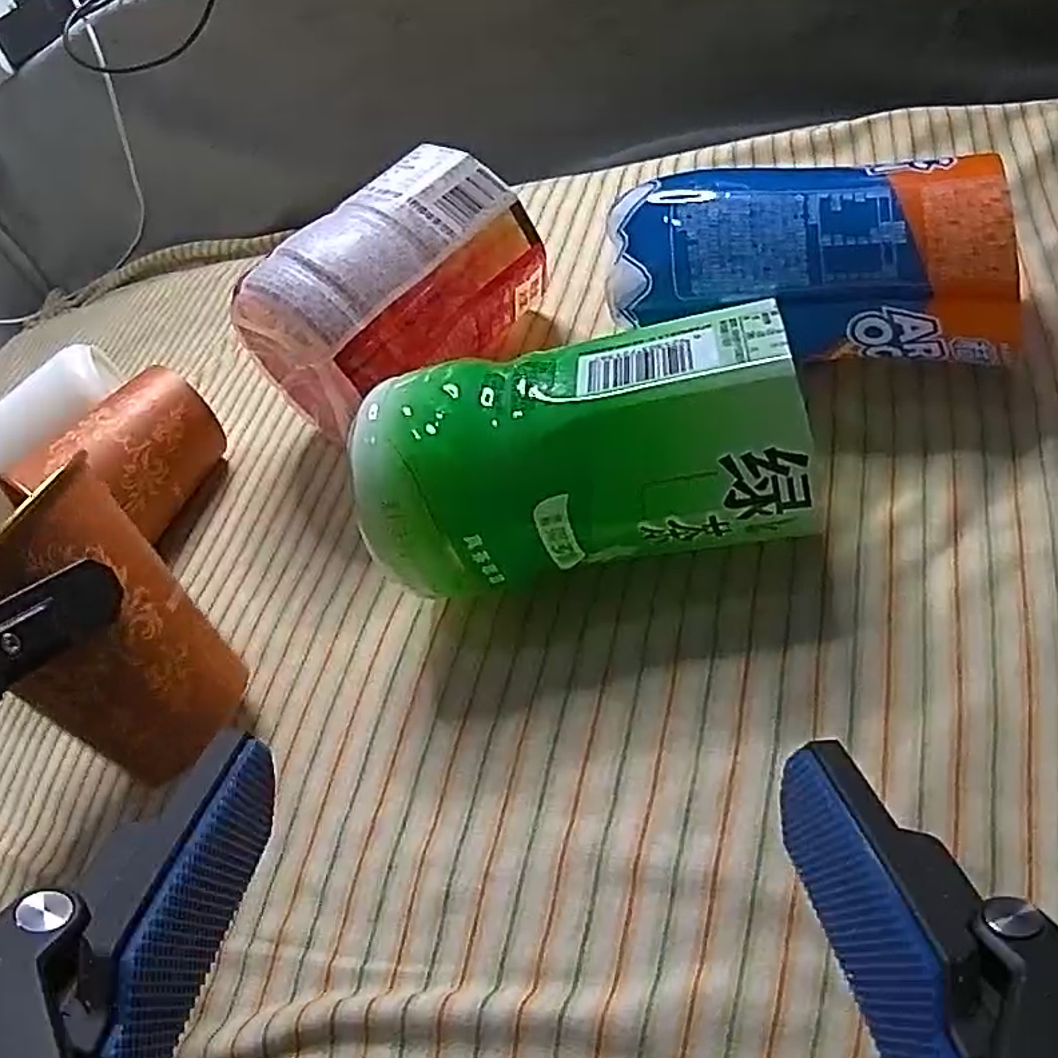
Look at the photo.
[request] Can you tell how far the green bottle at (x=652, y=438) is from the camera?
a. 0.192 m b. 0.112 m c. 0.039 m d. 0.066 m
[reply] a
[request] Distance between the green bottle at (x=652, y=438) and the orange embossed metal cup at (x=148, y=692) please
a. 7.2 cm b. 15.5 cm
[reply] b
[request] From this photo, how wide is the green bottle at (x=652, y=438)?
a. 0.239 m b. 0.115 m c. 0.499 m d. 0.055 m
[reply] d
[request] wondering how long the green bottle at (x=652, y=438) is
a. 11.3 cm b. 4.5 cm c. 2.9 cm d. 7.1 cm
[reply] a
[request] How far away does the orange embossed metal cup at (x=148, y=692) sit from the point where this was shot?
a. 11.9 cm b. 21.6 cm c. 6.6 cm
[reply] b
